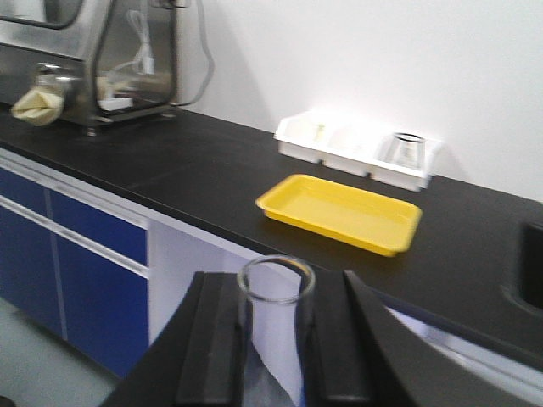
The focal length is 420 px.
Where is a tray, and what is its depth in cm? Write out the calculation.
Location: (377, 224)
Edge pixels: (272, 187), (413, 234)
Span in the image = √((413 − 272)² + (234 − 187)²) = 149 px
True span ≈ 34.5 cm
Distance = focal length × true span / span in the image = 420 × 34.5 / 149 = 97.2 cm
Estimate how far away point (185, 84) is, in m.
1.758
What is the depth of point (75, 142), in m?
1.276
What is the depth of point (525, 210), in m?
1.158
